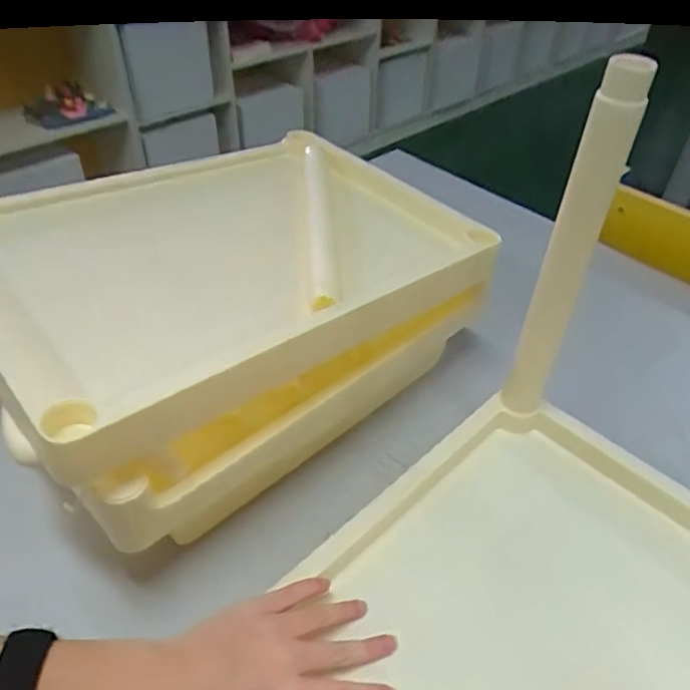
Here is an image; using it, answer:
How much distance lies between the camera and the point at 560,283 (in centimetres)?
45.2

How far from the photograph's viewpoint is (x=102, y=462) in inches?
15.60

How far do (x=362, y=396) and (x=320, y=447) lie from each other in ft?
0.240

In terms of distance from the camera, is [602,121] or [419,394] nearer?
[602,121]

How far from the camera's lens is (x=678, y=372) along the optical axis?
77.1cm

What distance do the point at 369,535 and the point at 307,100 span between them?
2.561 m

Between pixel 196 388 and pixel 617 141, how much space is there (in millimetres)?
312

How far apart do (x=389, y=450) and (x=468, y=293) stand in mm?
187

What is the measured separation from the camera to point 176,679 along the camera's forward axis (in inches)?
13.04

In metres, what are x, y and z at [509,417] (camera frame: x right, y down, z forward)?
(0.144, 0.064, 0.533)

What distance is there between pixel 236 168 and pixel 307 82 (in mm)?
2074

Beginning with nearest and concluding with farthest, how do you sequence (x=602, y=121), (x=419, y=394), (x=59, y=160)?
(x=602, y=121) < (x=419, y=394) < (x=59, y=160)

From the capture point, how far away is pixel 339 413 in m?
0.597

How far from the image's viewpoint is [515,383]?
1.695 feet

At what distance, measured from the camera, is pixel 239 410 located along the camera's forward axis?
0.514 m

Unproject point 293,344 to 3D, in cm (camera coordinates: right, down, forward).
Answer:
(-3.9, 0.0, 46.3)

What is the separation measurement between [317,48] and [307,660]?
2559 mm

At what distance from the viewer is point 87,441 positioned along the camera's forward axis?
38.0 cm

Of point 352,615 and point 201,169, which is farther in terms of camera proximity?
point 201,169

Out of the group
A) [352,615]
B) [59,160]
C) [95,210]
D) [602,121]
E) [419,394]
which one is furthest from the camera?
[59,160]

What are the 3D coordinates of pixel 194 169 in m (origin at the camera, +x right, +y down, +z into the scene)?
(-0.169, -0.196, 0.682)

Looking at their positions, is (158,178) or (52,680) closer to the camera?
(52,680)

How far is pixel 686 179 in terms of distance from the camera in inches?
94.78
